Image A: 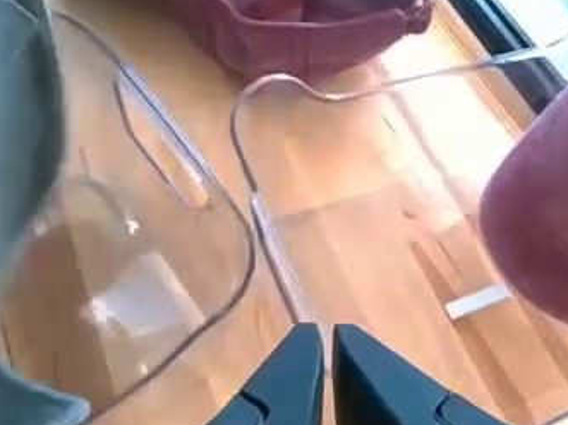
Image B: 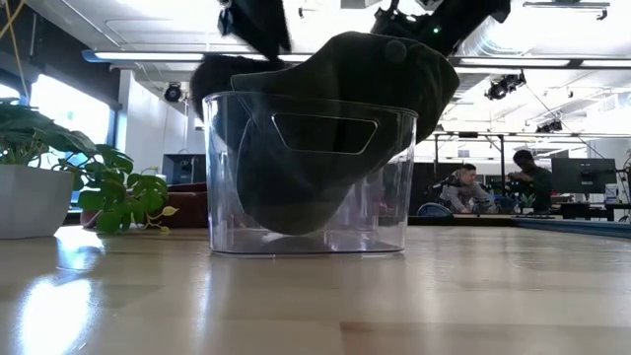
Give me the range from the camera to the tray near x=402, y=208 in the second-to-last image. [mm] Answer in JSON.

{"value_mm": 345}

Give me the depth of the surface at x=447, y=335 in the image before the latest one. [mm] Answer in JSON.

{"value_mm": 301}

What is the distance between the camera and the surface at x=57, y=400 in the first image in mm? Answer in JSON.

{"value_mm": 238}

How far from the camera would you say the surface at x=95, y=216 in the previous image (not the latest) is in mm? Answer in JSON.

{"value_mm": 319}

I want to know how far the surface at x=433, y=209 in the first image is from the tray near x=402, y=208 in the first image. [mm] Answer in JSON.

{"value_mm": 20}

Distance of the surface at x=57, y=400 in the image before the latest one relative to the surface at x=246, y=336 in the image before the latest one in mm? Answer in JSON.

{"value_mm": 96}

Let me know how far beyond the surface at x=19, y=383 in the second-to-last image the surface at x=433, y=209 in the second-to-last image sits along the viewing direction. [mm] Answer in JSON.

{"value_mm": 108}

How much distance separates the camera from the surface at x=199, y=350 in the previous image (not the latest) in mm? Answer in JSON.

{"value_mm": 282}

